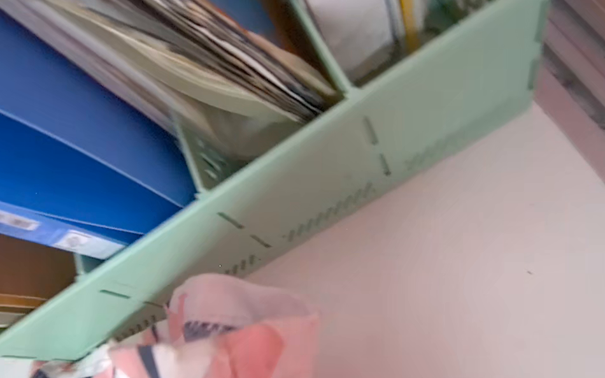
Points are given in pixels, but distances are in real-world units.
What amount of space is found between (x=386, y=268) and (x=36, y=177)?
0.597 ft

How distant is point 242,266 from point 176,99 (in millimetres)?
113

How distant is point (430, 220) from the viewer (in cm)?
24.9

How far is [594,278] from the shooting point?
214 millimetres

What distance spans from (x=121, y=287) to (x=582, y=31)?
292 millimetres

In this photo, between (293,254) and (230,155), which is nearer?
(230,155)

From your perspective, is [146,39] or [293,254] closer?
[146,39]

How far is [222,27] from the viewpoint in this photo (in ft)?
0.53

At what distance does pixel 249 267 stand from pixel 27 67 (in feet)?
0.53

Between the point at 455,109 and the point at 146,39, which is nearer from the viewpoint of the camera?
the point at 146,39

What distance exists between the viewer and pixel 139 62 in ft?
0.52

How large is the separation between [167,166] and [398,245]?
13.5 cm

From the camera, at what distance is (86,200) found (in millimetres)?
183

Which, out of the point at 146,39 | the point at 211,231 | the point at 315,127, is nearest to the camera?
the point at 146,39

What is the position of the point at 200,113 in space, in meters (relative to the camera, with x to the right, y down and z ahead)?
(-0.049, -0.032, 0.199)

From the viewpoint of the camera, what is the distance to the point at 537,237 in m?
0.23

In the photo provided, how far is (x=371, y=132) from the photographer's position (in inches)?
8.13

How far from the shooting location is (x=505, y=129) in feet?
0.84

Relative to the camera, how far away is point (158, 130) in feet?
0.66

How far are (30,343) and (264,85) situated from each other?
19.3cm

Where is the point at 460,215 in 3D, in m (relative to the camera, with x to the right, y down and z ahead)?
(0.085, 0.015, 0.245)

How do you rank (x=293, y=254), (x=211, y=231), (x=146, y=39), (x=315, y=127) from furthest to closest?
(x=293, y=254) > (x=211, y=231) > (x=315, y=127) > (x=146, y=39)

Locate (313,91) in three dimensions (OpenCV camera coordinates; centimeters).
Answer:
(0.3, -3.9, 19.1)
